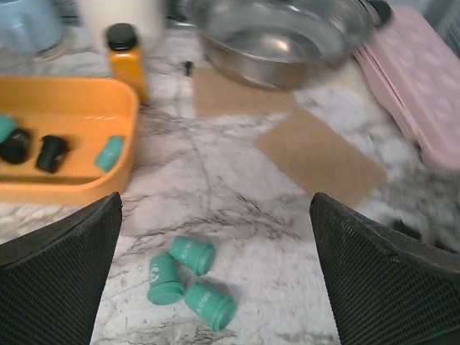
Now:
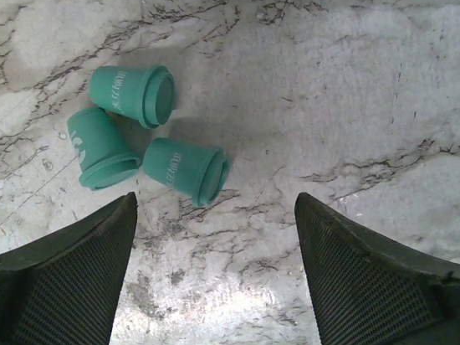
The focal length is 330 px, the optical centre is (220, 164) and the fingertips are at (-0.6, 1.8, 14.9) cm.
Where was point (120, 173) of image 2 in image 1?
[174, 294]
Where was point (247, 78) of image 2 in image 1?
[255, 264]
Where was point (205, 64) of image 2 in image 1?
[233, 251]
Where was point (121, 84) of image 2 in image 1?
[190, 246]
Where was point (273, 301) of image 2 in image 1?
out of view
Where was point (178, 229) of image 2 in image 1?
out of view
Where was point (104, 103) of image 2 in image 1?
[176, 254]
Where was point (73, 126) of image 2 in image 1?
[155, 261]
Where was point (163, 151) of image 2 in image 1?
[201, 289]
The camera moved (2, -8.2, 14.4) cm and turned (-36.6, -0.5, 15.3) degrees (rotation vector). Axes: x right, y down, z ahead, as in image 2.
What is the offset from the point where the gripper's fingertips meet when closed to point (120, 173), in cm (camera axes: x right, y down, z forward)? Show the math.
In image 1: (174, 294)
Lens distortion: small
Corrected for the turn = (174, 294) rotated by (36.6, 0.5, -15.3) degrees = (185, 84)
Shift in y = 84 - 173 = -89 px
Pixels from centre = 84 - 164 = -80 px
Depth = (focal length * move down - pixels from centre * move ahead) / shift = (330 * (-8.2) - (-80) * 14.4) / (-89) = (-2706 - (-1152)) / (-89) = -1554 / (-89) = 17.5 cm
Right of the camera = (x - centre x) * depth / focal length = (120 - 220) * 17.5 / 330 = -5.3 cm
Down from the camera = (y - centre y) * depth / focal length = (173 - 164) * 17.5 / 330 = 0.5 cm
From the fingertips = (right, down, depth) - fingertips = (-5.3, 0.5, 17.5) - (-0.6, 1.8, 14.9) = (-4.7, -1.3, 2.6) cm
Between the fingers? no
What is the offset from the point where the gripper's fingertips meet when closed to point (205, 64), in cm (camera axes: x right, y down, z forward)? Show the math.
In image 1: (233, 251)
Lens distortion: small
Corrected for the turn = (233, 251) rotated by (36.6, 0.5, -15.3) degrees = (230, 27)
Shift in y = 27 - 64 = -37 px
Pixels from centre = 27 - 164 = -137 px
Depth = (focal length * move down - pixels from centre * move ahead) / shift = (330 * (-8.2) - (-137) * 14.4) / (-37) = (-2706 - (-1972.8)) / (-37) = -733.2 / (-37) = 19.8 cm
Right of the camera = (x - centre x) * depth / focal length = (205 - 220) * 19.8 / 330 = -0.9 cm
Down from the camera = (y - centre y) * depth / focal length = (64 - 164) * 19.8 / 330 = -6.0 cm
From the fingertips = (right, down, depth) - fingertips = (-0.9, -6.0, 19.8) - (-0.6, 1.8, 14.9) = (-0.3, -7.8, 4.9) cm
Between the fingers? no
